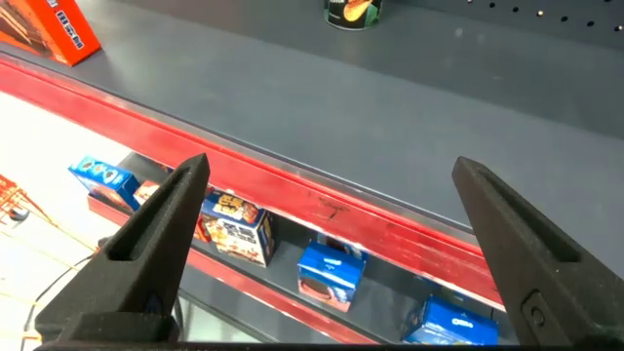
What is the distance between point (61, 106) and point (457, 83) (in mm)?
398

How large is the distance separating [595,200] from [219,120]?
11.77 inches

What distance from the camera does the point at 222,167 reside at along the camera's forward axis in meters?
0.27

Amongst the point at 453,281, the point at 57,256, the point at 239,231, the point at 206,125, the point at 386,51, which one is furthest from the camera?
the point at 57,256

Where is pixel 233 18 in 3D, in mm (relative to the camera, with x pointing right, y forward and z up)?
(-92, 378, 184)

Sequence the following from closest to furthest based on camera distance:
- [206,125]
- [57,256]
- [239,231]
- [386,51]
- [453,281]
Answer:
[453,281], [206,125], [386,51], [239,231], [57,256]

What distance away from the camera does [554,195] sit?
23.6cm

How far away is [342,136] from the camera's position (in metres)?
0.27

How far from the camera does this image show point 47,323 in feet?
0.20

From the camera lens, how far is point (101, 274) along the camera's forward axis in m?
0.07

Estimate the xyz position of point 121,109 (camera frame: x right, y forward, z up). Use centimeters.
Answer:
(-16.9, 28.4, 5.7)

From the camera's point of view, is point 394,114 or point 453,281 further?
point 394,114

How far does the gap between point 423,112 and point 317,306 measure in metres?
0.42

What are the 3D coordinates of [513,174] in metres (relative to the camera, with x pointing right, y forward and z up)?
(0.157, 0.248, 0.000)

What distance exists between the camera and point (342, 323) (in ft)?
1.84

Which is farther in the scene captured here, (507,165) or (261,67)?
(261,67)

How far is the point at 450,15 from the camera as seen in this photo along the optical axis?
389mm

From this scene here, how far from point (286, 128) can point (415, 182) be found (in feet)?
0.38

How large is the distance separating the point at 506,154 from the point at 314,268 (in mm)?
322

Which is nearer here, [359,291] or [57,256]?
[359,291]

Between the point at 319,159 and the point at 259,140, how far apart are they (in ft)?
0.17

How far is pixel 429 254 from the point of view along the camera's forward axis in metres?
0.23

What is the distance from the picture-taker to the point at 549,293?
74 millimetres
